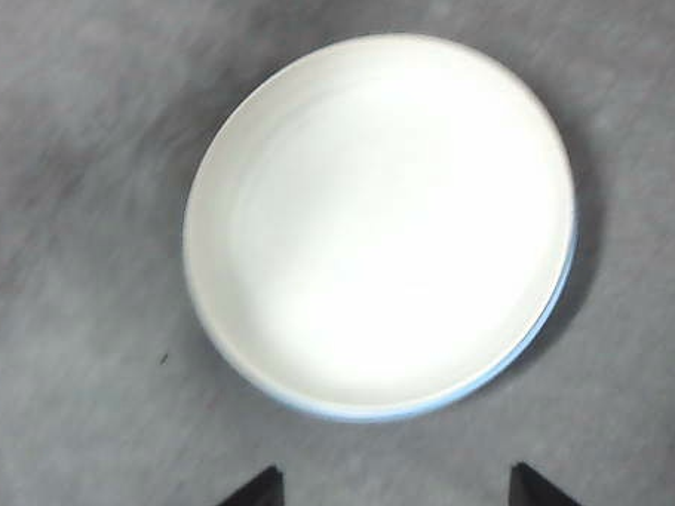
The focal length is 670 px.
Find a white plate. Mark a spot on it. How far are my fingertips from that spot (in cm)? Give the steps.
Where the fingertips would meet: pixel (398, 488), depth ≈ 12.3 cm
White plate: pixel (379, 226), depth ≈ 36.7 cm
Forward = object depth - fingertip depth = 36.7 - 12.3 = 24.4 cm
Right of the fingertips ≈ -0.9 cm
Down from the fingertips ≈ -8.5 cm
Total distance = √(forward² + right² + down²) = √(24.4² + (-0.9)² + (-8.5)²) = 25.9 cm
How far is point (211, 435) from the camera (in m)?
0.37
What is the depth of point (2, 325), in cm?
42.7
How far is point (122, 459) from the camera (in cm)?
37.9
